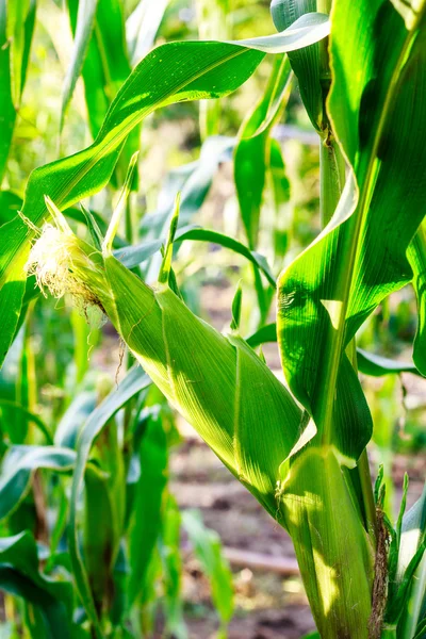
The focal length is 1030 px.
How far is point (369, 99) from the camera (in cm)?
52.4
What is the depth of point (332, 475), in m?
0.58
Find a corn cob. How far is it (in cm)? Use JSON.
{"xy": [232, 420], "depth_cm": 57.3}
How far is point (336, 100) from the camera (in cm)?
51.0
